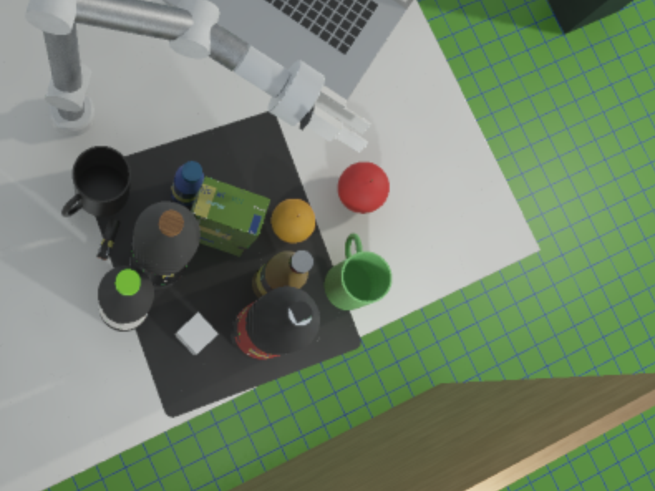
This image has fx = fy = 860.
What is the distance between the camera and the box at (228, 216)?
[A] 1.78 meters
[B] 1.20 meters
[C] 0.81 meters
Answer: [B] 1.20 meters
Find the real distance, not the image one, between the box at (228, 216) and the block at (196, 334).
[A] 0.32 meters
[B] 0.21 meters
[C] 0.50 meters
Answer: [B] 0.21 meters
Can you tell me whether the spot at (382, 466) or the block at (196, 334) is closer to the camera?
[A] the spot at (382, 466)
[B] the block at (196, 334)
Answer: [B] the block at (196, 334)
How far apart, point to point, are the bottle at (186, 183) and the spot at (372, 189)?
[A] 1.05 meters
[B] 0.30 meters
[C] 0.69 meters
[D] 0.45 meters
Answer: [B] 0.30 meters
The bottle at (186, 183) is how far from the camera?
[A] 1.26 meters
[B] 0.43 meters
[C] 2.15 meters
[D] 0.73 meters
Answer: [A] 1.26 meters
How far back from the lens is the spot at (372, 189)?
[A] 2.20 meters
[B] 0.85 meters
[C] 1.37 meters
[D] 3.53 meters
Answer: [C] 1.37 meters
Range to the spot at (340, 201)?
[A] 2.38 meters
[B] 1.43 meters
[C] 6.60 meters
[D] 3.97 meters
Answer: [B] 1.43 meters
